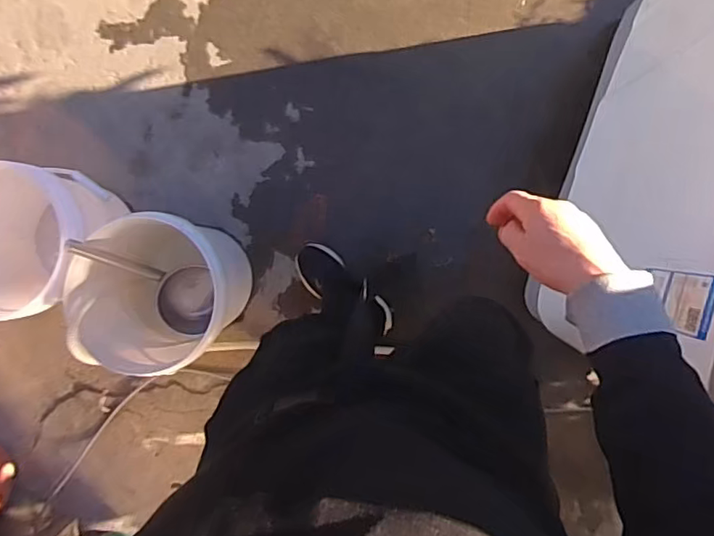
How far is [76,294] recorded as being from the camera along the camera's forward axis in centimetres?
112.3

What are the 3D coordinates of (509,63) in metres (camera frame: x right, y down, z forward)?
(0.367, -0.500, 1.330)

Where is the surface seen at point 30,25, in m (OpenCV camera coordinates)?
(-0.862, -0.640, 1.394)

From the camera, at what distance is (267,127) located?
1393 millimetres

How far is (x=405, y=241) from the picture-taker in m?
1.367

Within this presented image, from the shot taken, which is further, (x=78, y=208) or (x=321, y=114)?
(x=321, y=114)

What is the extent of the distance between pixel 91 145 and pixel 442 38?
0.925 metres

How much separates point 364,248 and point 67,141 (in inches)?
31.62

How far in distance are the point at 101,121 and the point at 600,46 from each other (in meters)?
1.252

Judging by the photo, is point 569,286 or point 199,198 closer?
point 569,286

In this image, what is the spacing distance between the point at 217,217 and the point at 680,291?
1.058 m

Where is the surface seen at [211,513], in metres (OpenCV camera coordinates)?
(-0.072, 0.118, 0.288)

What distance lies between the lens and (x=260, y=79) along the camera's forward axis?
1384 millimetres

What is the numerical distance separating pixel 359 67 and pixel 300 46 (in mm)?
168

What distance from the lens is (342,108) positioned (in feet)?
4.467

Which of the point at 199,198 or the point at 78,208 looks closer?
the point at 78,208

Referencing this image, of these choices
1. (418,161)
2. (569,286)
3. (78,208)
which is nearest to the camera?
(569,286)

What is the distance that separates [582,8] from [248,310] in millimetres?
1113

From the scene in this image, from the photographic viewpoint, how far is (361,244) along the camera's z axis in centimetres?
137.9

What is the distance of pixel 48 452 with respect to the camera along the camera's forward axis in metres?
1.460

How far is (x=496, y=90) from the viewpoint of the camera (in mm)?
1323

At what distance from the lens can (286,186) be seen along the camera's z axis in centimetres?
139.1

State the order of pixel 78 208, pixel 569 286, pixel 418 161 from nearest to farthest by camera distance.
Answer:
pixel 569 286 < pixel 78 208 < pixel 418 161
